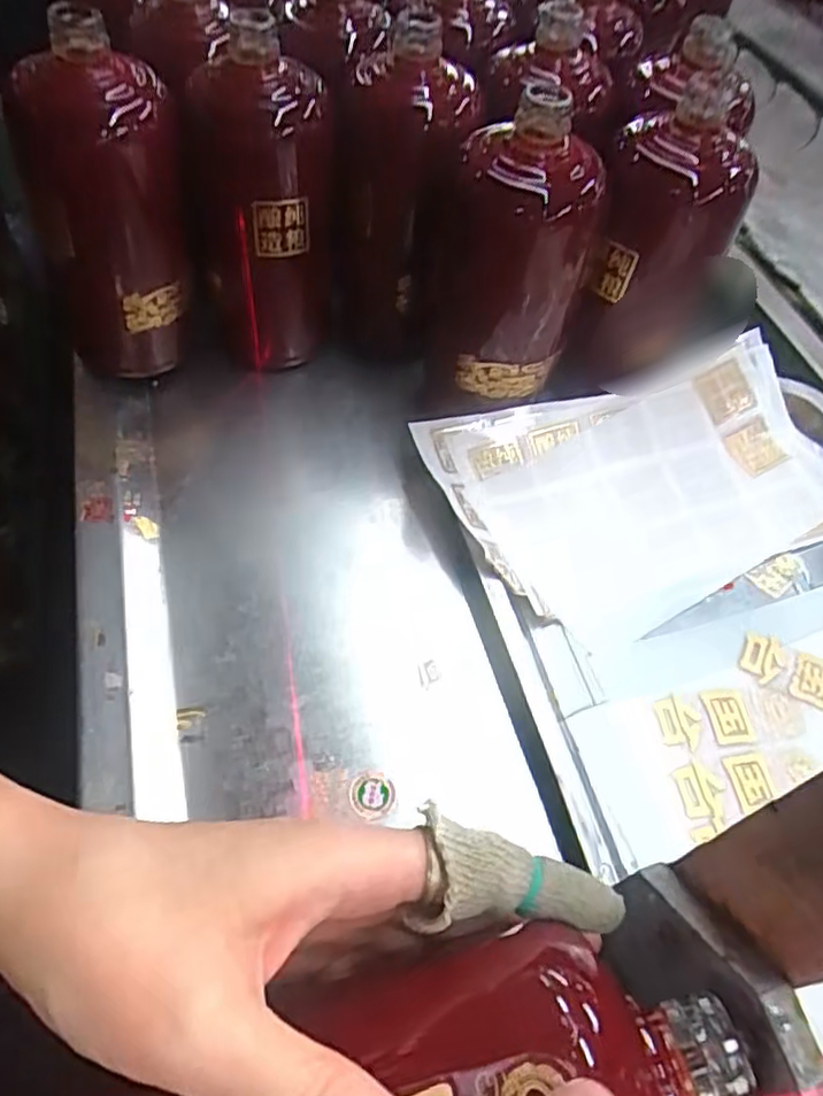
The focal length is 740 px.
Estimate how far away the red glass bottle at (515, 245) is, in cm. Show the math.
Edge pixels: (557, 83), (475, 409)
Real span ~ 18.8 cm
Apparent span = sqrt((557 - 475)**2 + (409 - 83)**2) = 336 px
Depth = focal length * real span / apparent span = 740 * 18.8 / 336 = 41.4 cm
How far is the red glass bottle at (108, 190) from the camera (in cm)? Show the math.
Edge pixels: (55, 2), (154, 378)
Real span ~ 21.4 cm
Apparent span = sqrt((154 - 55)**2 + (378 - 2)**2) = 389 px
Depth = focal length * real span / apparent span = 740 * 21.4 / 389 = 40.7 cm
